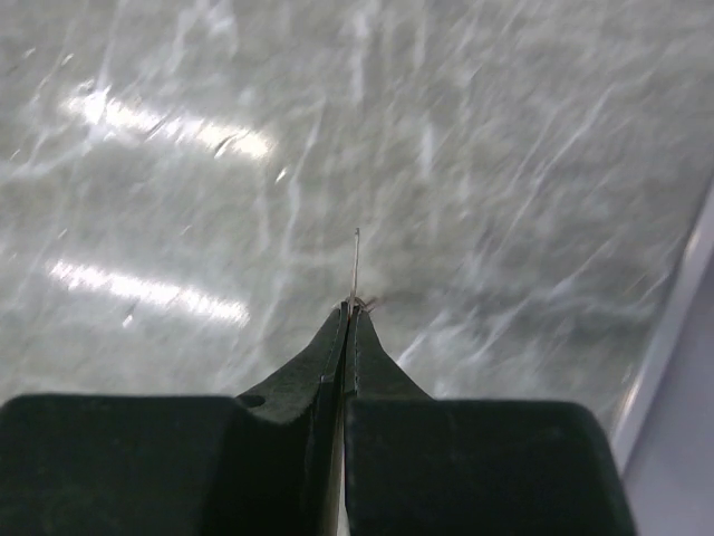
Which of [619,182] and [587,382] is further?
[587,382]

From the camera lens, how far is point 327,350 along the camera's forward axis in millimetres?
104

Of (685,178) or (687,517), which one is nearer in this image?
(685,178)

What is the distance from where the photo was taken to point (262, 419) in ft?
0.138

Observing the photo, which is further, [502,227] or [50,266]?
[50,266]

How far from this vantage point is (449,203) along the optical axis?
0.604ft

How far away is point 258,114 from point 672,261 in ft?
0.601

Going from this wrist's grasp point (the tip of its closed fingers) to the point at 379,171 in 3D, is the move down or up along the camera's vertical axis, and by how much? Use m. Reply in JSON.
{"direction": "up", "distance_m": 0.058}

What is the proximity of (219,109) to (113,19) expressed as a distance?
0.057 meters

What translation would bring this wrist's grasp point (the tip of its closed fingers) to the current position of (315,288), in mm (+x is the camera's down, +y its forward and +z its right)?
(-8, 49, -17)

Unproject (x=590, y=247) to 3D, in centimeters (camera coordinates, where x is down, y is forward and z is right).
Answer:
(-0.8, 18.2, 9.4)

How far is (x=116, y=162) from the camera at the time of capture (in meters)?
0.195

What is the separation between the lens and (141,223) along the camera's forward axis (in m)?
0.200

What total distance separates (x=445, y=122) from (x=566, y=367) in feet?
0.393

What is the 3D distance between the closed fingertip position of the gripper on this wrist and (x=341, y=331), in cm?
3.0

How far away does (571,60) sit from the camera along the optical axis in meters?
0.167

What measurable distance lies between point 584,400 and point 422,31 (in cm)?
17.3

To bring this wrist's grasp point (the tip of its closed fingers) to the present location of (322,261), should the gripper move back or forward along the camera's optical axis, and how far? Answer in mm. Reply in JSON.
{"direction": "forward", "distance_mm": 46}

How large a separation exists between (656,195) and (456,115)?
87 millimetres

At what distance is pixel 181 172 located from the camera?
0.193 m

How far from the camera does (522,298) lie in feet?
0.623

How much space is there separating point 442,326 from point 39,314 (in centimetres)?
19.8

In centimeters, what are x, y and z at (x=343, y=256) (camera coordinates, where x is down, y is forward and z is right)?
(-0.4, 19.4, -1.0)

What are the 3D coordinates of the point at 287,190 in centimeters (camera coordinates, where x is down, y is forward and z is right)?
(-3.2, 19.0, -3.4)

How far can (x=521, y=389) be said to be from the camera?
19.9cm
